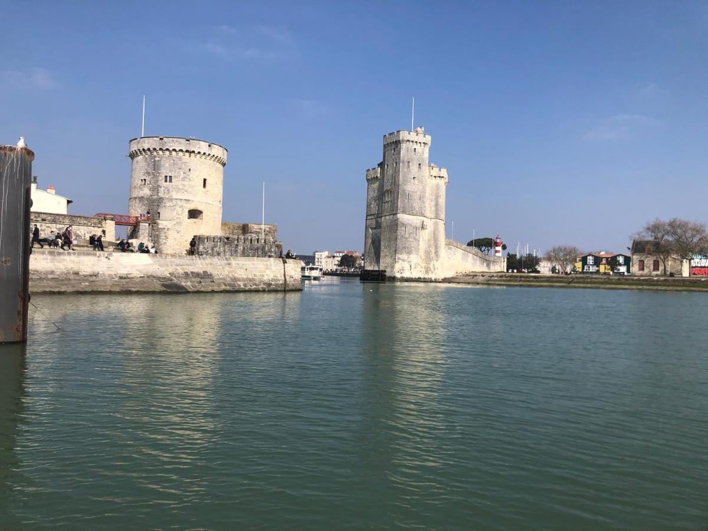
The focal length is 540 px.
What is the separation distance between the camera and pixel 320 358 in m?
11.6

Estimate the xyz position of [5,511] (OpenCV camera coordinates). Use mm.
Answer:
(-2901, 2047, 4477)

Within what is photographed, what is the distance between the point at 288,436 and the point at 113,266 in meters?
23.0

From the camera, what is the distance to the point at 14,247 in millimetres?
10828

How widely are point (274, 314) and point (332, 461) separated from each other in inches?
599

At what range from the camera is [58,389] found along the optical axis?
823 cm

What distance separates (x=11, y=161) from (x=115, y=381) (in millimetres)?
5409

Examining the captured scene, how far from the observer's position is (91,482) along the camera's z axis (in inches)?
199

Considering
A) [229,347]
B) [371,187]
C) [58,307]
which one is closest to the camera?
[229,347]

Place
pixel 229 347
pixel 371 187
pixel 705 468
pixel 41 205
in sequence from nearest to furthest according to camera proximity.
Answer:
pixel 705 468
pixel 229 347
pixel 41 205
pixel 371 187

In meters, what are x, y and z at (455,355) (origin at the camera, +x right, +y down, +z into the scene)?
(2.34, 2.08, 12.44)

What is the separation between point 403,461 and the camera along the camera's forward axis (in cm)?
582

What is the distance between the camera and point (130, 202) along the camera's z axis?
4056cm

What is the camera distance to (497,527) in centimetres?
444

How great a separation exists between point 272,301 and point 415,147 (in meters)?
45.1

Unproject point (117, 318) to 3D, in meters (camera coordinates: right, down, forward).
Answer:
(-7.35, 1.66, 16.72)

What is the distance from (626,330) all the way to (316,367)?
494 inches

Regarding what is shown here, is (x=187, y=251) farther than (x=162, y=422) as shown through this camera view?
Yes

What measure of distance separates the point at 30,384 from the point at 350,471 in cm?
589

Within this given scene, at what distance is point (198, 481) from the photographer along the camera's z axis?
203 inches

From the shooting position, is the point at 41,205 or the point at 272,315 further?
the point at 41,205

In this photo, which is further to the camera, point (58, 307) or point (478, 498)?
point (58, 307)

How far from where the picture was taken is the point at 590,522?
4.52 meters
